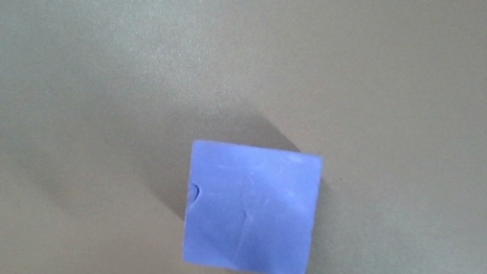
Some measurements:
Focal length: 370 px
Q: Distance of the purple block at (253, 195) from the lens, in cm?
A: roughly 17.5 centimeters
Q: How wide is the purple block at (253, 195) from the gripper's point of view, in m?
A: roughly 0.060 meters
